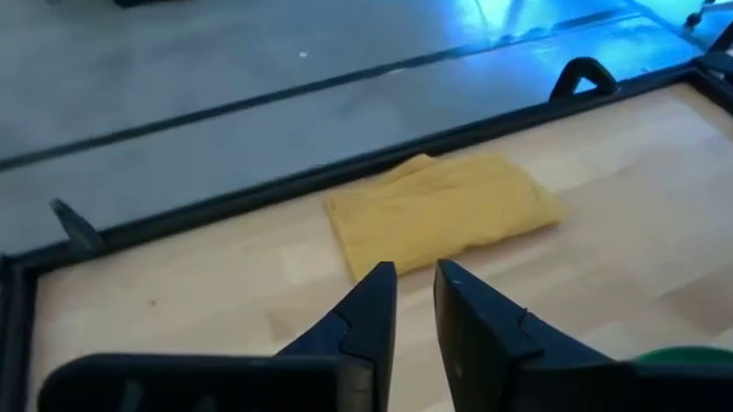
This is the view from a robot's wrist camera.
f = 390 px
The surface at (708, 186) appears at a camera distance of 18 in.
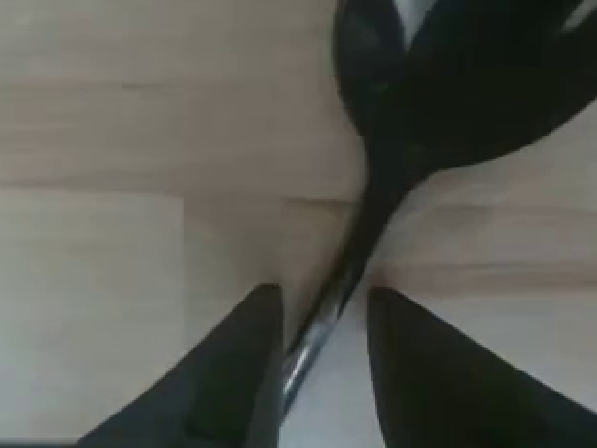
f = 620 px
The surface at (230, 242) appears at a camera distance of 4 in.
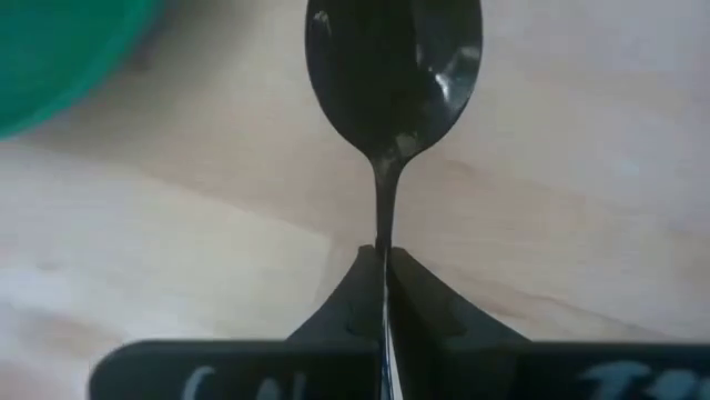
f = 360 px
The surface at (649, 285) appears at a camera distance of 6 in.
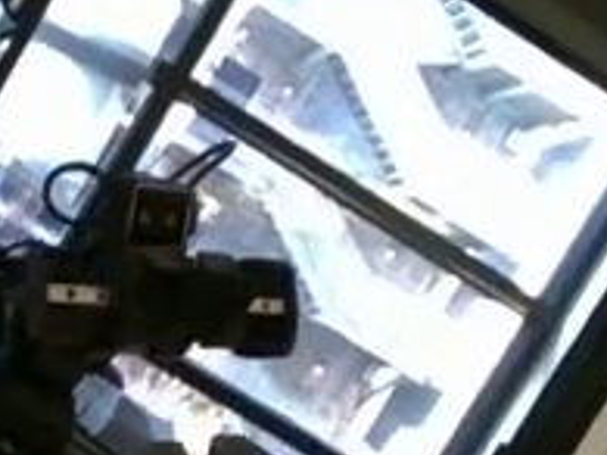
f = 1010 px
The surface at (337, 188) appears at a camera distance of 128 in.
